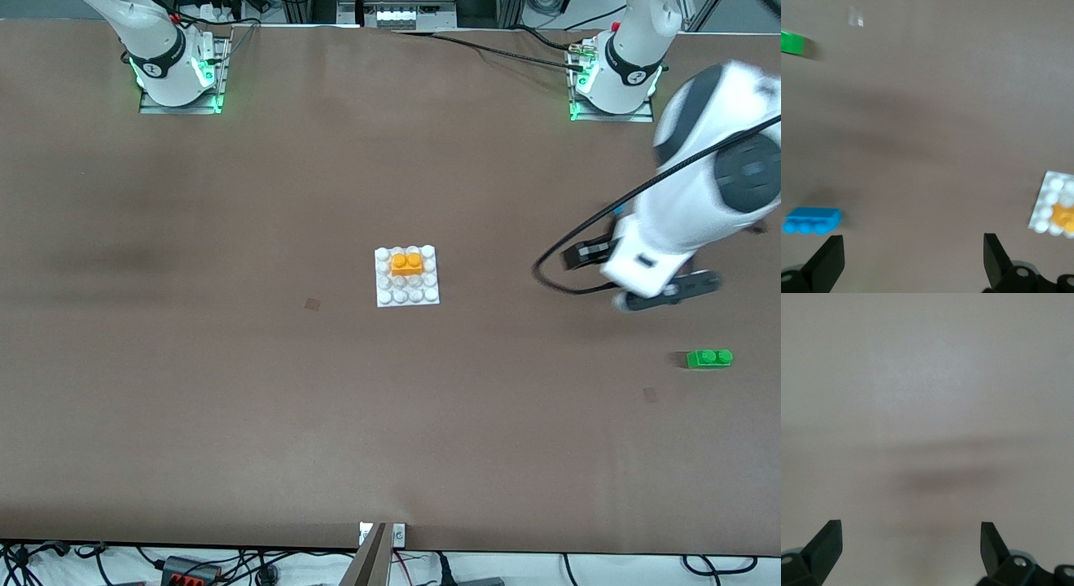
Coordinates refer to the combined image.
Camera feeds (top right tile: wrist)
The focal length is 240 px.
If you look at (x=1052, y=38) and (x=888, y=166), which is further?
(x=888, y=166)

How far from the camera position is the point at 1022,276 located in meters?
0.099

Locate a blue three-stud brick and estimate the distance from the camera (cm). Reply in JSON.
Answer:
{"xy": [812, 220], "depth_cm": 48.3}

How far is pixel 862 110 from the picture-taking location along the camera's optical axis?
1.471 ft

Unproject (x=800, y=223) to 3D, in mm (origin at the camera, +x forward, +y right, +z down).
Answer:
(479, -260, 158)

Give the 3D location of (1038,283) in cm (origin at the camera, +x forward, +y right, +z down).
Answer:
(9.8, 4.7, 5.8)

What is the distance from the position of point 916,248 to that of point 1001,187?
238mm

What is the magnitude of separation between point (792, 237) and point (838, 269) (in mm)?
506

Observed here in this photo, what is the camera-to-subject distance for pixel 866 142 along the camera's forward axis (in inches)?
18.37

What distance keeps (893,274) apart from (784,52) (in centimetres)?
52.9

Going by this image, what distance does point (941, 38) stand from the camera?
0.402 meters

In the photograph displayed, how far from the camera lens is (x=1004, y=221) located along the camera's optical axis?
0.501 m

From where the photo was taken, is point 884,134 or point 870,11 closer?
point 870,11

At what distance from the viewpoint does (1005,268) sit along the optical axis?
11.2 cm

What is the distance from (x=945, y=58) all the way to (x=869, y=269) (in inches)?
19.90

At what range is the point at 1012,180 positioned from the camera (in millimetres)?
472

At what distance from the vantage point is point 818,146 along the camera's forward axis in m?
0.476

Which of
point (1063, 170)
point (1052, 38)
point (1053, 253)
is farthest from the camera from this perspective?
point (1053, 253)
